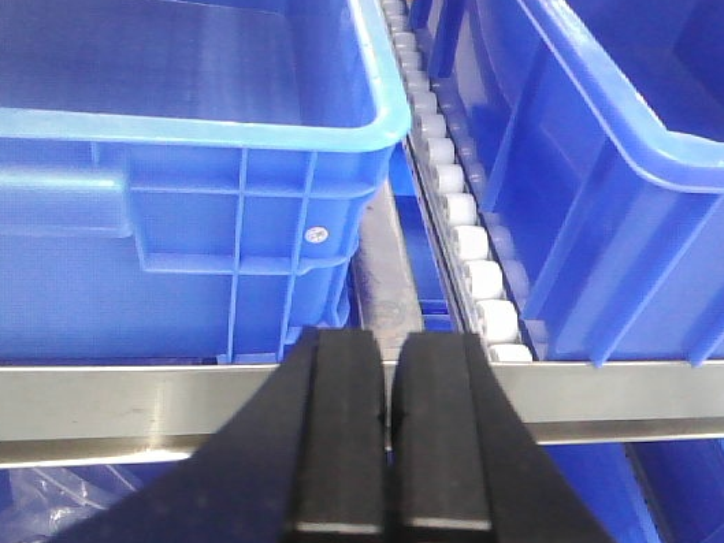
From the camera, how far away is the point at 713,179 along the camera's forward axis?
0.943 ft

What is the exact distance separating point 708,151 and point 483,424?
24.7 cm

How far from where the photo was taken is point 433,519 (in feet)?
0.259

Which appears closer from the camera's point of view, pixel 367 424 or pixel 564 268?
pixel 367 424

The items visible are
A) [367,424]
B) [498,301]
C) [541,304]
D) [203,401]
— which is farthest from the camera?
[498,301]

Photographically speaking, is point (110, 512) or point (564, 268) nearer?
point (110, 512)

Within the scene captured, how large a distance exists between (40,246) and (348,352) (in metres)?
0.205

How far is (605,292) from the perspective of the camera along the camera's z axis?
1.157 feet

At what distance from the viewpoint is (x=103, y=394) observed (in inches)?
13.70

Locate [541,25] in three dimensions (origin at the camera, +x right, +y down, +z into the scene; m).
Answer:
(0.099, -0.136, 0.364)

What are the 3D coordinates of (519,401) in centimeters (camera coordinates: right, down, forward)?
(9.4, 7.8, 41.1)

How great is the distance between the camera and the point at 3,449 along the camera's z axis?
0.357 meters

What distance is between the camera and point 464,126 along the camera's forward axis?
1.786 feet

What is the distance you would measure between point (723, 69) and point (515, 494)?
0.712 m

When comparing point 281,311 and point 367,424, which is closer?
point 367,424

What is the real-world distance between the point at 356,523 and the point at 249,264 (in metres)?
0.233

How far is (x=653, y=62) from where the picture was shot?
0.710 m

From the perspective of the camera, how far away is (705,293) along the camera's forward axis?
358 millimetres

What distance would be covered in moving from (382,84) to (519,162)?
169 millimetres

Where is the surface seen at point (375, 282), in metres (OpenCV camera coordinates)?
(0.008, 0.007, 0.409)

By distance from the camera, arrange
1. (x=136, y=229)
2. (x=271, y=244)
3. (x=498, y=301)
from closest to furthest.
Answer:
(x=136, y=229), (x=271, y=244), (x=498, y=301)

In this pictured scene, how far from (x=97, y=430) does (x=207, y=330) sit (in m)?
0.084

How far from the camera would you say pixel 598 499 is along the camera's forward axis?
0.834 meters
